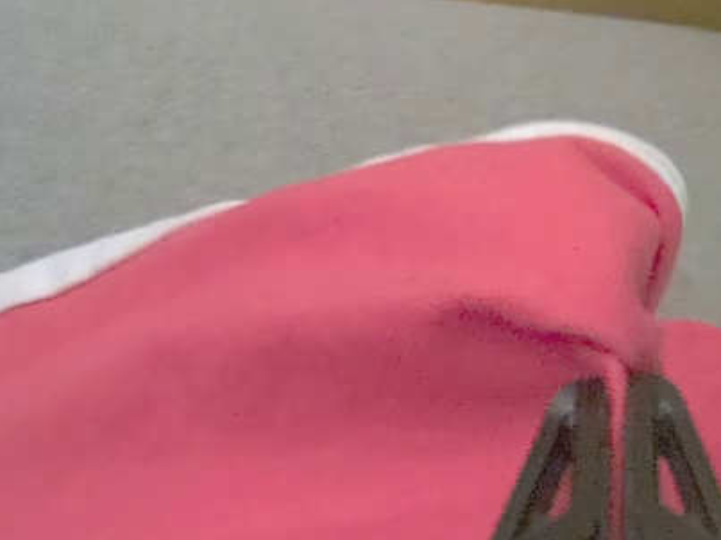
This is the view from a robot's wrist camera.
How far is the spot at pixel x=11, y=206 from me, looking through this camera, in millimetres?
318 millimetres
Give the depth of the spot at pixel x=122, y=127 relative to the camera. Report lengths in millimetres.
341 millimetres
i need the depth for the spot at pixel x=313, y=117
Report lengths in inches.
13.5 inches
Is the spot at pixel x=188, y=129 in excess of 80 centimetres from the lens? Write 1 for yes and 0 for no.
0
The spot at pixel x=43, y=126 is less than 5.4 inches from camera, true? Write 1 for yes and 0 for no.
0
